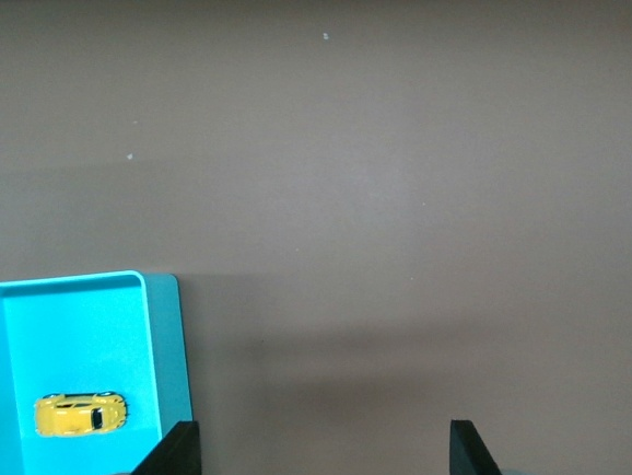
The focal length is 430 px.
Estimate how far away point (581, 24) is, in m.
0.50
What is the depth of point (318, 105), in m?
0.51
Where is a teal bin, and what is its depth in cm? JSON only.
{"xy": [98, 333], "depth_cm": 52.9}
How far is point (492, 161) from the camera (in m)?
0.51
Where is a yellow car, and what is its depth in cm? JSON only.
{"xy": [63, 415], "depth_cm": 49.8}
